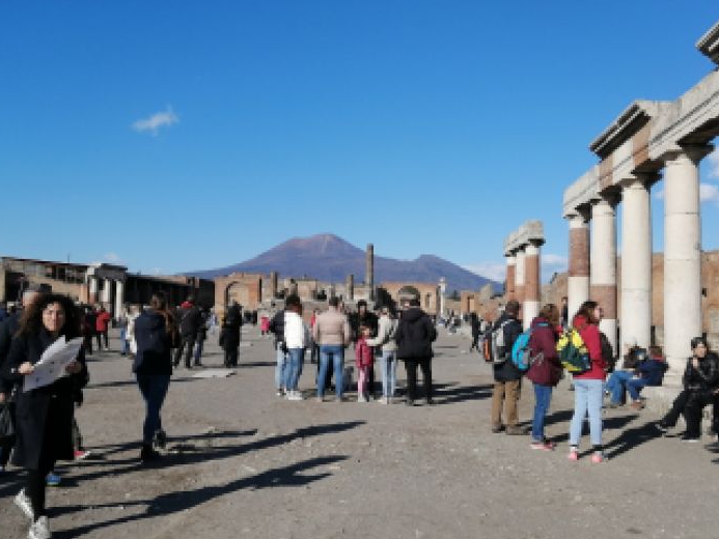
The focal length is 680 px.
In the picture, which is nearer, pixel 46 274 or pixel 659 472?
pixel 659 472

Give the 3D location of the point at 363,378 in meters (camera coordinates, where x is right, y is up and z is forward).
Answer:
(0.07, -1.87, 11.60)

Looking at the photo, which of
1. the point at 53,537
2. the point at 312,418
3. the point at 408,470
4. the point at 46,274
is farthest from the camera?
the point at 46,274

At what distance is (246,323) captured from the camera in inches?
2096

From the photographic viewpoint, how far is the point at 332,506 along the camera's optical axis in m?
5.35

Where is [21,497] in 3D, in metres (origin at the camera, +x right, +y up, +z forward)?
(-2.42, -1.63, 4.94)

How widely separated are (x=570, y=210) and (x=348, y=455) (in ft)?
42.3

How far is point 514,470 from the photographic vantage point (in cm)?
668

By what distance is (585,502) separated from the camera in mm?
5556

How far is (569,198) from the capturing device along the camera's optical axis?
59.6ft

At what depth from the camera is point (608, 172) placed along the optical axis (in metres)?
15.3

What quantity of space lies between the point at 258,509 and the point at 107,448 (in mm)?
2955

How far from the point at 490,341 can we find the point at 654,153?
5.72 metres

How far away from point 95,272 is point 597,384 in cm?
3988

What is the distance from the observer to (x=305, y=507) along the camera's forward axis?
17.5 feet

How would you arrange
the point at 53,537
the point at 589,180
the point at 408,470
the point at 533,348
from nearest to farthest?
1. the point at 53,537
2. the point at 408,470
3. the point at 533,348
4. the point at 589,180

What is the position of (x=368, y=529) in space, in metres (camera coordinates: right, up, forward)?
(0.07, -1.84, 4.80)

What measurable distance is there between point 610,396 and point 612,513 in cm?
721

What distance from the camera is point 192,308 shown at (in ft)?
51.6

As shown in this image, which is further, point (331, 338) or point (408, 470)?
point (331, 338)

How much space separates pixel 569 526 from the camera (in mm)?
4914

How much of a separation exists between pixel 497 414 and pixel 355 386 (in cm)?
540

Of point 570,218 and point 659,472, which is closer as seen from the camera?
point 659,472
